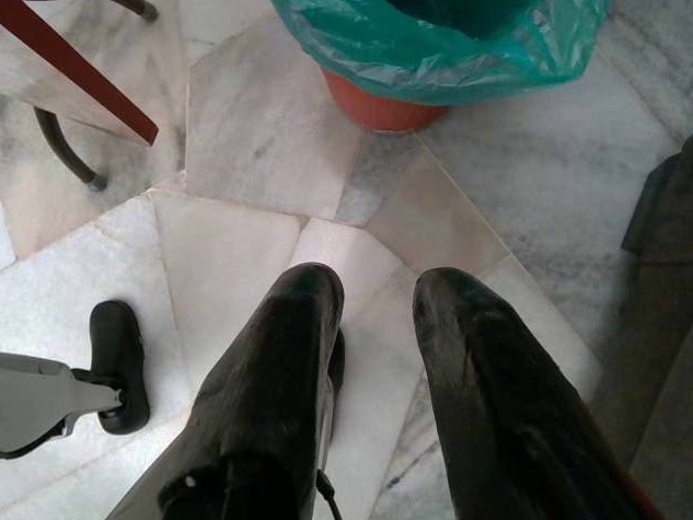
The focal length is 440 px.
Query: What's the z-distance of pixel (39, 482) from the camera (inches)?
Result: Roughly 24.7 in
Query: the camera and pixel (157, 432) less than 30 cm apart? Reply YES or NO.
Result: NO
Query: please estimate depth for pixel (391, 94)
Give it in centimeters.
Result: Roughly 38.6 cm
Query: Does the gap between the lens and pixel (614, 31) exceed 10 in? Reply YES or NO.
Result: YES
